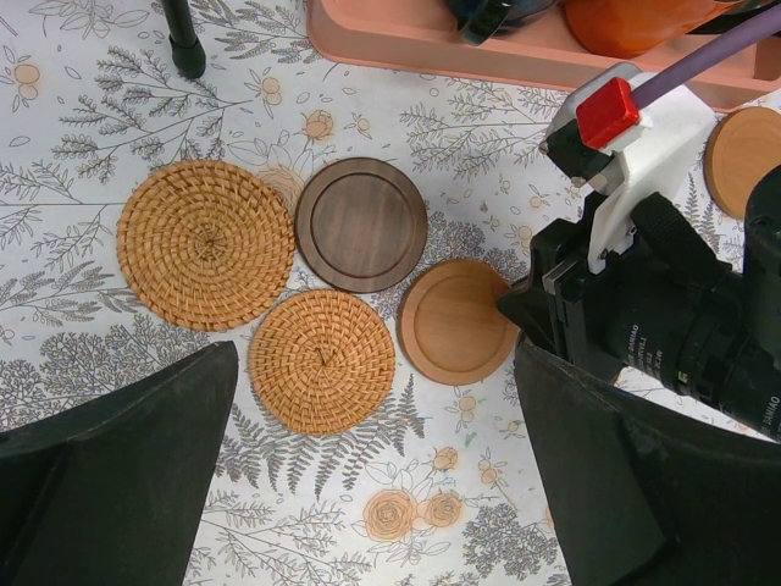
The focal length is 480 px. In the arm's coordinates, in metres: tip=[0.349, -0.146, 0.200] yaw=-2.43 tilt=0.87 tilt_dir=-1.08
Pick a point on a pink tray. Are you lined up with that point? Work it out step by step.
Pink tray: at (410, 36)
Going straight down, the gripper lands at: (314, 314)
Gap right in the picture ≈ 0.053 m
Gap up in the picture ≈ 0.168 m
Picture right, in the arm's axes = (cos(yaw), sin(yaw)) = (cos(-2.43), sin(-2.43)) = (-0.757, -0.653)
Picture up, in the arm's axes = (-sin(yaw), cos(yaw)) = (0.653, -0.757)
Move = gap right × picture right + gap up × picture up = 0.053 × (-0.757, -0.653) + 0.168 × (0.653, -0.757) = (0.070, -0.162) m
Goal = tip + move = (0.349, -0.146) + (0.070, -0.162) = (0.419, -0.308) m
Length of the move = √(0.070² + (-0.162)²) = 0.176 m
Lined up (within 0.02 m)? 0.176 ≥ 0.02, so no
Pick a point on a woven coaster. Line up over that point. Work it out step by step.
Woven coaster: at (204, 235)
Going straight down, the gripper lands at: (314, 314)
Gap right in the picture ≈ -0.069 m
Gap up in the picture ≈ 0.050 m
Picture right, in the arm's axes = (cos(yaw), sin(yaw)) = (cos(-2.43), sin(-2.43)) = (-0.757, -0.653)
Picture up, in the arm's axes = (-sin(yaw), cos(yaw)) = (0.653, -0.757)
Move = gap right × picture right + gap up × picture up = -0.069 × (-0.757, -0.653) + 0.050 × (0.653, -0.757) = (0.085, 0.007) m
Goal = tip + move = (0.349, -0.146) + (0.085, 0.007) = (0.434, -0.139) m
Length of the move = √(0.085² + 0.007²) = 0.085 m
Lined up before the move (within 0.02 m)? 0.085 ≥ 0.02, so no
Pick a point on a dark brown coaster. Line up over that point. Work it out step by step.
Dark brown coaster: at (361, 226)
Going straight down, the gripper lands at: (314, 314)
Gap right in the picture ≈ 0.031 m
Gap up in the picture ≈ 0.058 m
Picture right, in the arm's axes = (cos(yaw), sin(yaw)) = (cos(-2.43), sin(-2.43)) = (-0.757, -0.653)
Picture up, in the arm's axes = (-sin(yaw), cos(yaw)) = (0.653, -0.757)
Move = gap right × picture right + gap up × picture up = 0.031 × (-0.757, -0.653) + 0.058 × (0.653, -0.757) = (0.014, -0.064) m
Goal = tip + move = (0.349, -0.146) + (0.014, -0.064) = (0.363, -0.210) m
Length of the move = √(0.014² + (-0.064)²) = 0.066 m
Lined up before the move (within 0.02 m)? 0.066 ≥ 0.02, so no
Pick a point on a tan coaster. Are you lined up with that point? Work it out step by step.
Tan coaster: at (457, 336)
Going straight down, the gripper lands at: (314, 314)
Gap right in the picture ≈ 0.101 m
Gap up in the picture ≈ -0.017 m
Picture right, in the arm's axes = (cos(yaw), sin(yaw)) = (cos(-2.43), sin(-2.43)) = (-0.757, -0.653)
Picture up, in the arm's axes = (-sin(yaw), cos(yaw)) = (0.653, -0.757)
Move = gap right × picture right + gap up × picture up = 0.101 × (-0.757, -0.653) + (-0.017) × (0.653, -0.757) = (-0.088, -0.053) m
Goal = tip + move = (0.349, -0.146) + (-0.088, -0.053) = (0.261, -0.199) m
Length of the move = √((-0.088)² + (-0.053)²) = 0.103 m
Lined up (within 0.02 m)? 0.103 ≥ 0.02, so no
